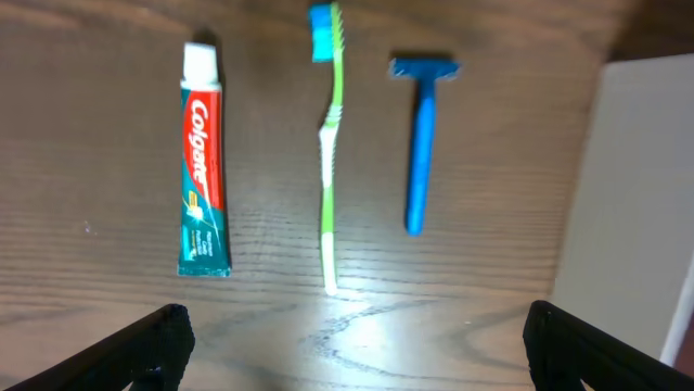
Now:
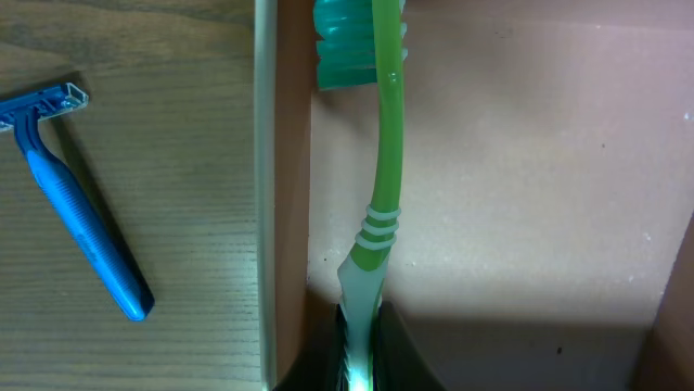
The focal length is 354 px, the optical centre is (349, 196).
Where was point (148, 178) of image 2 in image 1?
[480, 128]
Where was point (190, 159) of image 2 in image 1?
[512, 117]
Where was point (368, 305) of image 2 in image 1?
moved
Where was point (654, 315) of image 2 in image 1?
out of view
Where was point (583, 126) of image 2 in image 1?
out of view
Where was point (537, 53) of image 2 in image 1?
out of view
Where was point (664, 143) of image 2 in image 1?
out of view
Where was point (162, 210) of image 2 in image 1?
[482, 151]
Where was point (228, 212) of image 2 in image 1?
[525, 156]
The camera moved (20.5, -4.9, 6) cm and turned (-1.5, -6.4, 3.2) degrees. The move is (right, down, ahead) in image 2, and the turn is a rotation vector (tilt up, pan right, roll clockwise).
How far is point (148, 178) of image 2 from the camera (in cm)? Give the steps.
In image 1: (480, 128)
Lens distortion: small
With the camera's turn undone = (480, 128) rotated by (1.5, 6.4, -3.2) degrees = (523, 106)
Disparity in x = 523 − 148 = 375 px
Pixels from centre = 523 − 349 = 174 px
Depth = (focal length × move right − pixels from centre × move ahead) ÷ disparity = (354 × 20.5 − 174 × 6) ÷ 375 = (7257 − 1044) ÷ 375 = 6213 ÷ 375 = 16.6 cm
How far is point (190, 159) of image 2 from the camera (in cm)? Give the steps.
In image 1: (512, 117)
Lens distortion: small
With the camera's turn undone = (512, 117) rotated by (1.5, 6.4, -3.2) degrees = (559, 91)
Disparity in x = 559 − 190 = 369 px
Pixels from centre = 559 − 349 = 210 px
Depth = (focal length × move right − pixels from centre × move ahead) ÷ disparity = (354 × 20.5 − 210 × 6) ÷ 369 = (7257 − 1260) ÷ 369 = 5997 ÷ 369 = 16.3 cm
